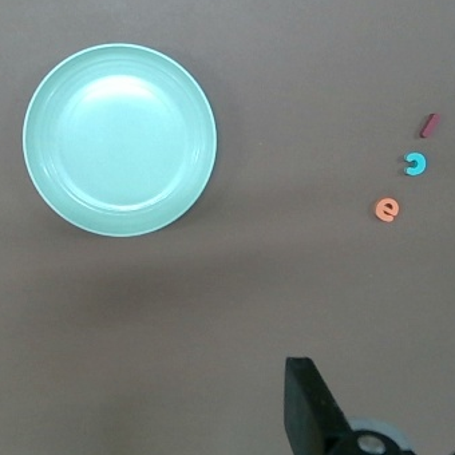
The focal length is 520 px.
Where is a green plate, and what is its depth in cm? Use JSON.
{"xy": [118, 134], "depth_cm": 54.7}
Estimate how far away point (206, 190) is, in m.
0.565
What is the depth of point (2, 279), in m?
0.573
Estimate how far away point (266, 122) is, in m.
0.556
